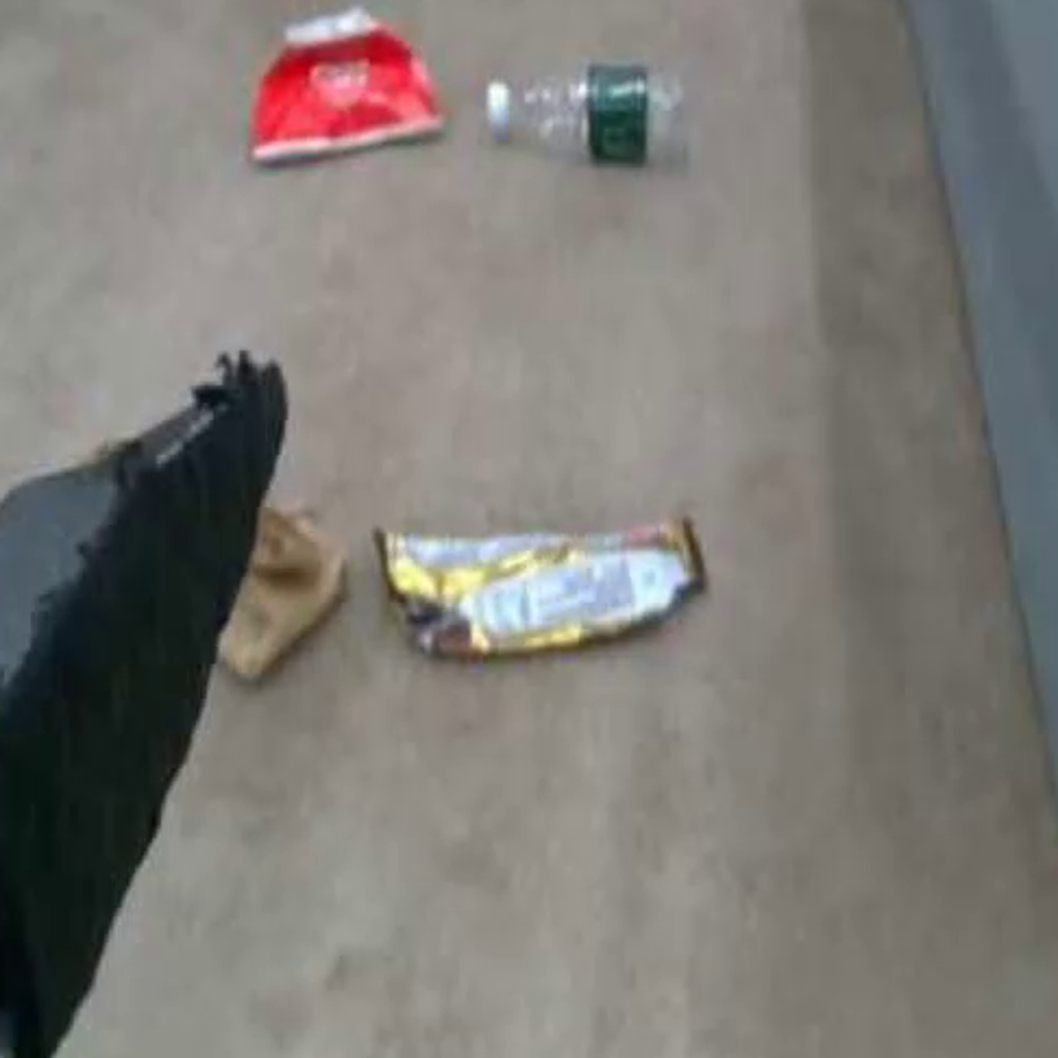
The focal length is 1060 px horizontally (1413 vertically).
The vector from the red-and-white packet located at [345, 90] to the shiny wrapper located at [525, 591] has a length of 46.2 cm.
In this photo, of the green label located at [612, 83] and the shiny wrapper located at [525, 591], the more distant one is the green label.
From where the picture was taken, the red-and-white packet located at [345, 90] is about 94.6 cm away.
